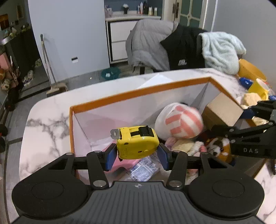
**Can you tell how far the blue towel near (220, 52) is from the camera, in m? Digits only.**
0.491

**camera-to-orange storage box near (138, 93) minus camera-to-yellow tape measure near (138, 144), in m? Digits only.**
0.090

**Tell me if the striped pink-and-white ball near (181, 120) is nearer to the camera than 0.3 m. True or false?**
True.

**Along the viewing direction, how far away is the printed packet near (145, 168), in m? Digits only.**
0.214

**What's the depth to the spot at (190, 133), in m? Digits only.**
0.183

